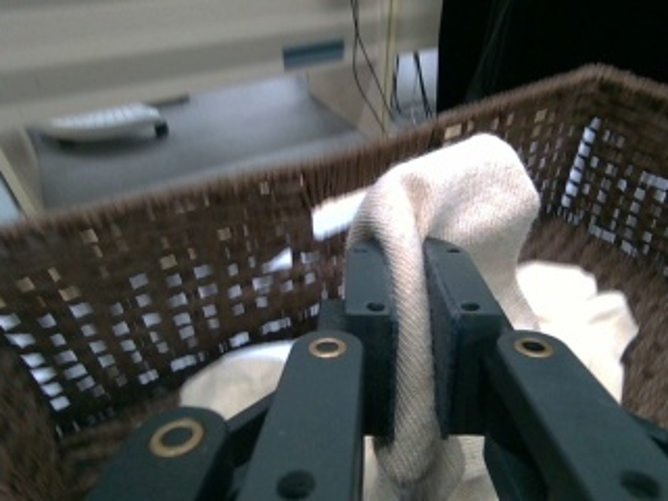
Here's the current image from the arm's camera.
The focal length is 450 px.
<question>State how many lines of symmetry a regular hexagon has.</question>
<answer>A regular hexagon has six lines of symmetry.</answer>
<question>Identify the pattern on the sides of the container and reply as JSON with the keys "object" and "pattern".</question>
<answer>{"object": "basket", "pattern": "open woven lattice with small square gaps"}</answer>
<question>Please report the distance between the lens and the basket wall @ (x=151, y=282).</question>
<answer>approximately 21.2 centimeters</answer>
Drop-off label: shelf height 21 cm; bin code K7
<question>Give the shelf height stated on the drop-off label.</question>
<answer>21 cm</answer>
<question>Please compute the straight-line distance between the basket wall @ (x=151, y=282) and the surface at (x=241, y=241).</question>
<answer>approximately 4.5 centimeters</answer>
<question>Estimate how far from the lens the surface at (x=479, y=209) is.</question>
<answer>approximately 13.8 centimeters</answer>
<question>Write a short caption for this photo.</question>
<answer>Gripper lifting white cloth from basket</answer>
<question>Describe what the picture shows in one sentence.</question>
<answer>A dark robotic gripper pinches a piece of off-white fabric above a brown woven basket that holds more pale cloth, with a light-coloured structure and some cables in the background.</answer>
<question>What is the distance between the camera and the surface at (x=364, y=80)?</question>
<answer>approximately 158.7 centimeters</answer>
